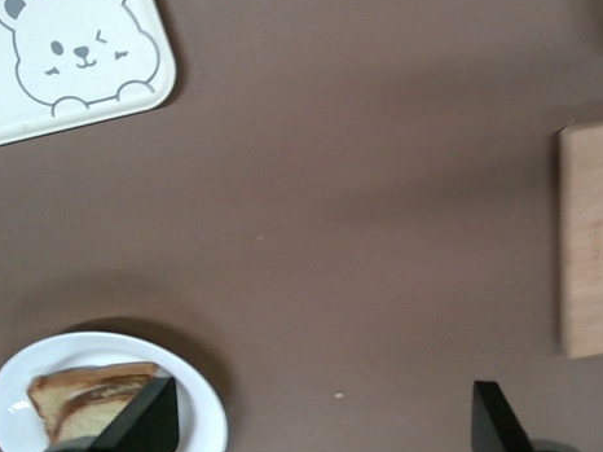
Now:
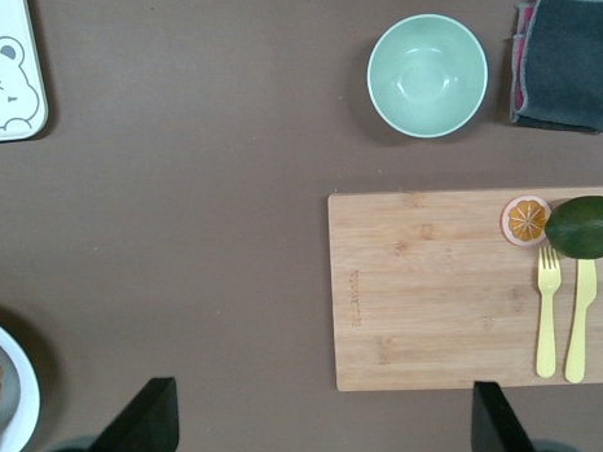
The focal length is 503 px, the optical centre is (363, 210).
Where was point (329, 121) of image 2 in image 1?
[563, 28]
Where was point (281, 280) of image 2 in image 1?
[499, 243]
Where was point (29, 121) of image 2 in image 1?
[149, 82]
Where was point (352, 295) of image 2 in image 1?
[593, 251]
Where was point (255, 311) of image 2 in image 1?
[467, 283]
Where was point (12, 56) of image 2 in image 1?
out of view
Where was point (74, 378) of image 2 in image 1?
[251, 387]
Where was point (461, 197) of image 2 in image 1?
out of view
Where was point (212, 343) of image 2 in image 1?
[416, 327]
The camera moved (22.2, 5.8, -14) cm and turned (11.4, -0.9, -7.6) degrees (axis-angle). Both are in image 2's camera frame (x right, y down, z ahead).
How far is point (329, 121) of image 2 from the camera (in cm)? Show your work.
Same point in image 1: (563, 28)
Lens distortion: small
With the camera's turn undone = (563, 28) rotated by (-11.4, 0.9, 7.6) degrees = (578, 161)
Disparity in x = 578 - 329 = 249 px
Pixels from centre = 578 - 363 = 215 px
Depth = (focal length * move right - pixels from centre * move ahead) / disparity = (503 * 22.2 - 215 * (-14)) / 249 = (11166.6 - (-3010)) / 249 = 14176.6 / 249 = 56.9 cm
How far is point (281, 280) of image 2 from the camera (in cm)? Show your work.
Same point in image 1: (499, 243)
Lens distortion: small
With the camera's turn undone = (499, 243) rotated by (-11.4, 0.9, 7.6) degrees = (500, 366)
Disparity in x = 500 - 281 = 219 px
Pixels from centre = 500 - 363 = 137 px
Depth = (focal length * move right - pixels from centre * move ahead) / disparity = (503 * 22.2 - 137 * (-14)) / 219 = (11166.6 - (-1918)) / 219 = 13084.6 / 219 = 59.7 cm
